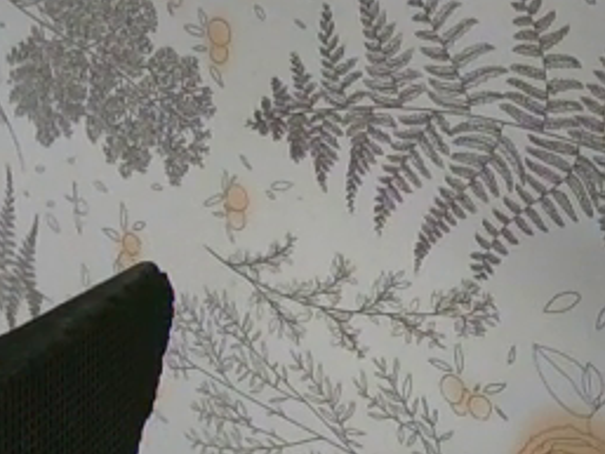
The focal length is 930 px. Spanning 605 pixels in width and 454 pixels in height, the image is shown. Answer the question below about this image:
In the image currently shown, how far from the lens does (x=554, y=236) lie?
264mm

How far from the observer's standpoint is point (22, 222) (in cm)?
42.3

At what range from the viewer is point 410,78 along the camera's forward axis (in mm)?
288

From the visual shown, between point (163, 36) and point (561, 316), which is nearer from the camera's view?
point (561, 316)

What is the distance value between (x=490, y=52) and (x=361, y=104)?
50 mm

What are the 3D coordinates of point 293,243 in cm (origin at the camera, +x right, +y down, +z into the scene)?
(-0.2, 0.5, 32.8)

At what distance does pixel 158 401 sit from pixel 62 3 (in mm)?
164

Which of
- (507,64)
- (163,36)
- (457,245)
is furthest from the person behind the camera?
(163,36)

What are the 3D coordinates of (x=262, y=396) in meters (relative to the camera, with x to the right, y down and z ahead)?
(-0.013, 0.061, 0.347)

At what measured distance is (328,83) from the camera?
308 mm

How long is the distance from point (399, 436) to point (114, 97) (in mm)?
172

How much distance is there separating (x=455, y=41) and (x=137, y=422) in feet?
0.569

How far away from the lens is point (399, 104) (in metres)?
0.292

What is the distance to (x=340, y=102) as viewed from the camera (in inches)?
12.05

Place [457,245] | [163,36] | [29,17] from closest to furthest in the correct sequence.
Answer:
[457,245] → [163,36] → [29,17]

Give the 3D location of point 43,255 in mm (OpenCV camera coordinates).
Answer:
(-109, 11, 416)

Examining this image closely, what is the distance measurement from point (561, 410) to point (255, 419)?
0.407ft

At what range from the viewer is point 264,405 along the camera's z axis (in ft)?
1.139

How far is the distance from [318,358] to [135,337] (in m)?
0.194

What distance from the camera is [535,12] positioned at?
258 mm

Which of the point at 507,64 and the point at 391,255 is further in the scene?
the point at 391,255

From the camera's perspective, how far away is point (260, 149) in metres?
0.331
